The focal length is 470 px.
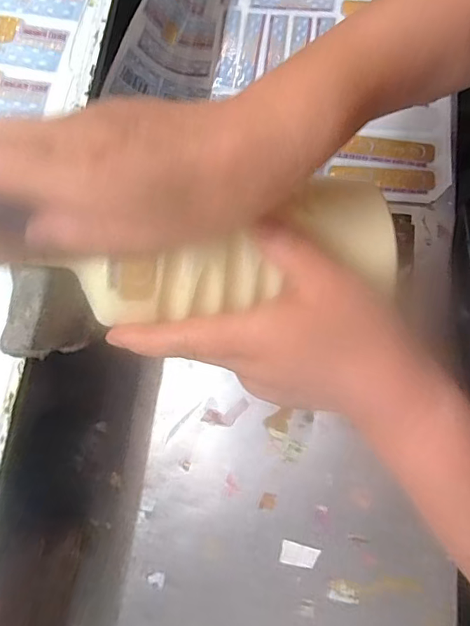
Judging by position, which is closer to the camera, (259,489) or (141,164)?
(141,164)

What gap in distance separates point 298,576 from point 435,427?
21.8cm

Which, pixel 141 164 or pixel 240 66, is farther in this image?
pixel 240 66

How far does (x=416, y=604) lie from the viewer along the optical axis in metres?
0.40

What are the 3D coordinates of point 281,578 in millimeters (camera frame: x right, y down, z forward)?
(43, 185, 418)

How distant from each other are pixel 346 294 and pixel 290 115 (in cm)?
9.8

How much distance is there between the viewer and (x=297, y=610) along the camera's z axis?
41.6 centimetres

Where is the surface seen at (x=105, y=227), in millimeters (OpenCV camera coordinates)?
(-54, -41, 215)

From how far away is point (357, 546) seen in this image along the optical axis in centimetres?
40.4

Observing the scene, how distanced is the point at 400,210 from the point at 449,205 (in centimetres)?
4.4

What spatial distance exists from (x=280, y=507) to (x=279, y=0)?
0.45 m

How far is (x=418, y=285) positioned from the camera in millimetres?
392

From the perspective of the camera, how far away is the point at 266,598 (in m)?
0.42

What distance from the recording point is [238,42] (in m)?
0.41

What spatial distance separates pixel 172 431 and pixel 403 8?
36.5 cm

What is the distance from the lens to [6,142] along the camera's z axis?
19.1cm

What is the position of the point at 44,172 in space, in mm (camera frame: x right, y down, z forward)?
(-72, -58, 188)

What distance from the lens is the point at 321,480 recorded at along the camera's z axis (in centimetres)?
40.9

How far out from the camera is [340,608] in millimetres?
408

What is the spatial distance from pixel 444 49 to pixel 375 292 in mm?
147
